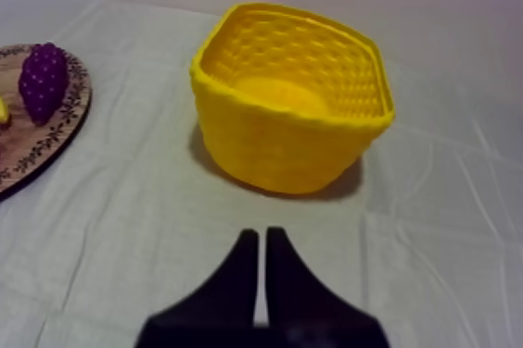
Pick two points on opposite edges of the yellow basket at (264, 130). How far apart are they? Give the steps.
True span ≈ 16.4 cm
Edges: (191, 69), (381, 132)
Span in pixels = sqrt((381 - 191)^2 + (132 - 69)^2) = 200 px
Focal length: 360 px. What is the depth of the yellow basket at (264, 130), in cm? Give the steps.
Depth = focal length * true span / span in pixels = 360 * 16.4 / 200 = 29.5 cm
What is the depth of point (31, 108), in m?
0.320
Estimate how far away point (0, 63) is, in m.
0.387
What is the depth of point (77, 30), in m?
0.481
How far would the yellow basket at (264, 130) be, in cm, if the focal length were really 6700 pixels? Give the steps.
Depth = focal length * true span / span in pixels = 6700 * 16.4 / 200 = 549.4 cm
